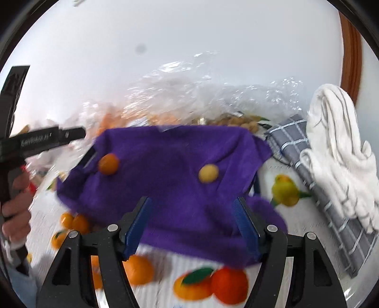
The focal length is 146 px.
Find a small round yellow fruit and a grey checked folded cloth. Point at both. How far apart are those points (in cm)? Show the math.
Small round yellow fruit: at (208, 173), depth ≈ 20.3 cm
Grey checked folded cloth: at (290, 138), depth ≈ 22.2 cm
Gap across the image ≈ 16.7 cm
Depth gap = 22.2 − 20.3 = 1.9 cm
Straight-line distance = √(gap across the image² + depth gap²) = √(16.7² + 1.9²) = 16.8 cm
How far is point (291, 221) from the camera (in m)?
0.16
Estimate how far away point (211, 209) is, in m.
0.18
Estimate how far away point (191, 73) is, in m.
0.27
